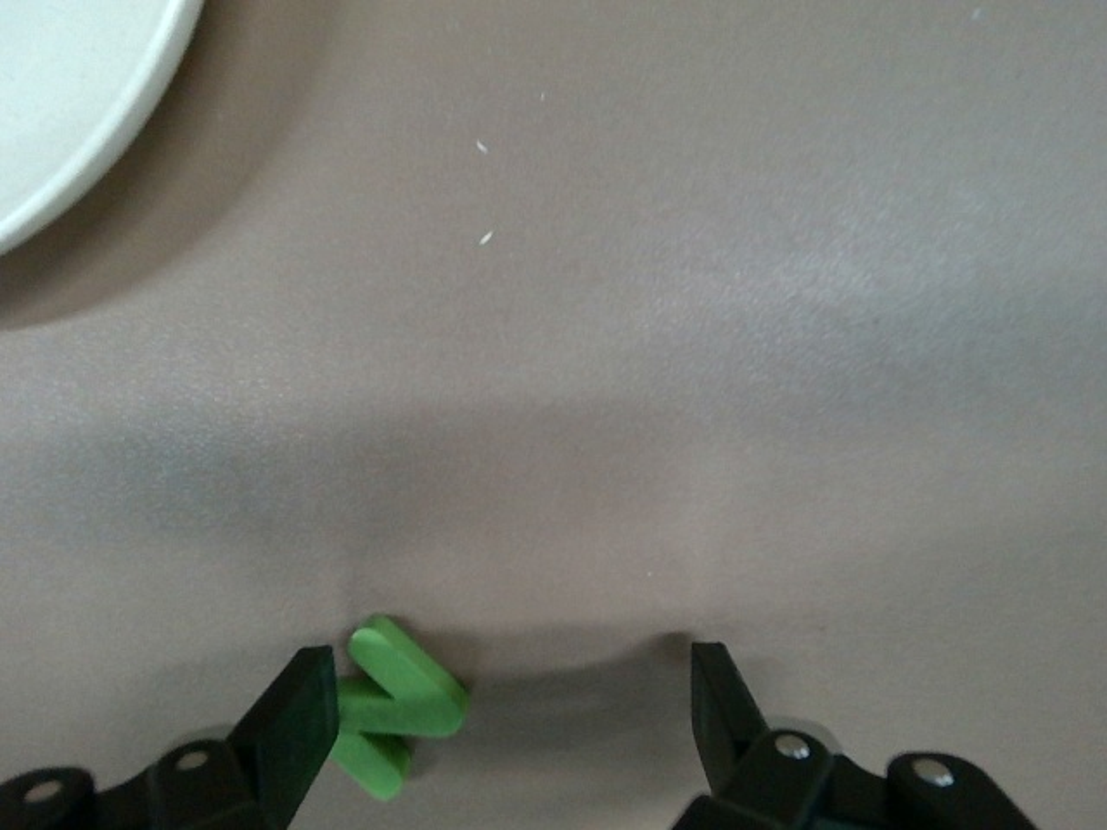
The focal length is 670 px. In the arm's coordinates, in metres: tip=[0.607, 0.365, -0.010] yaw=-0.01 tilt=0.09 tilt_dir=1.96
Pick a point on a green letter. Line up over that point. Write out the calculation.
Green letter: pixel (393, 706)
Where the gripper would land: (513, 661)
Offset right in the picture ≈ -0.027 m
Offset up in the picture ≈ -0.006 m
Picture right, in the arm's axes = (cos(yaw), sin(yaw)) = (cos(-0.01), sin(-0.01)) = (1.000, -0.010)
Picture up, in the arm's axes = (-sin(yaw), cos(yaw)) = (0.010, 1.000)
Move = offset right × picture right + offset up × picture up = -0.027 × (1.000, -0.010) + (-0.006) × (0.010, 1.000) = (-0.027, -0.006) m
Target = tip + move = (0.607, 0.365) + (-0.027, -0.006) = (0.580, 0.359) m
Length of the move = √((-0.027)² + (-0.006)²) = 0.028 m
Lined up already (within 0.02 m)? 0.028 ≥ 0.02, so no
